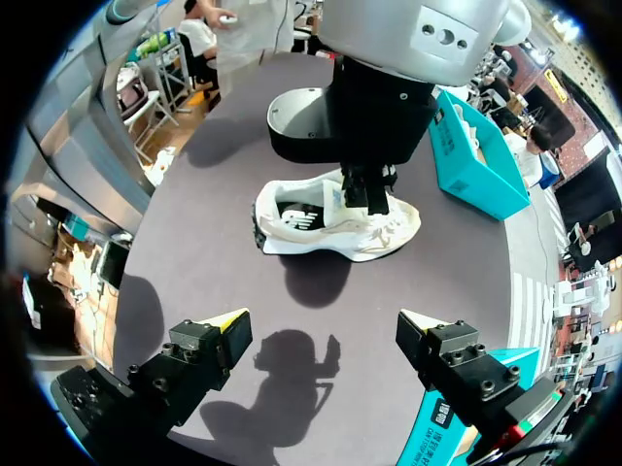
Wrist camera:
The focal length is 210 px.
**Work out whether the surface at (325, 109) or the surface at (214, 156) is the more distant one.
A. the surface at (325, 109) B. the surface at (214, 156)**
B.

**Is it the case that the surface at (212, 215) lies farther from the camera than the surface at (359, 224)?
A. No B. Yes**
B.

**How much is the distance from the surface at (214, 156) to the surface at (349, 406)?
A. 1.865 m B. 0.558 m C. 3.410 m D. 1.020 m**
B.

**please estimate depth for the surface at (349, 406)
A. 0.126 m B. 0.060 m C. 0.266 m D. 0.563 m**
C.

